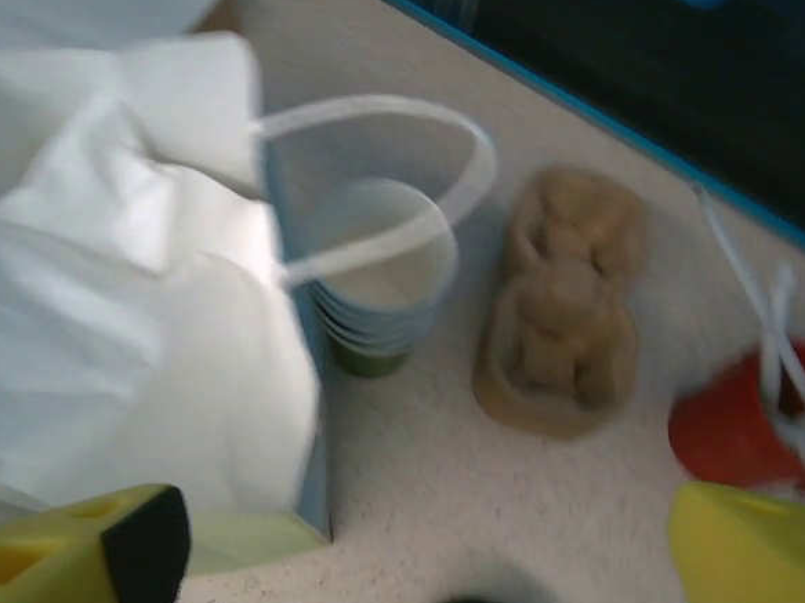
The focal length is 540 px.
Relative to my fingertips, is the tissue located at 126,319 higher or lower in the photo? Higher.
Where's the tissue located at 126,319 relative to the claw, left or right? Left.
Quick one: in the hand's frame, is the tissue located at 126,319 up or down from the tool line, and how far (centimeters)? 3 cm down.
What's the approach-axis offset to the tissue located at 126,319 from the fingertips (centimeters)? Around 13 cm.
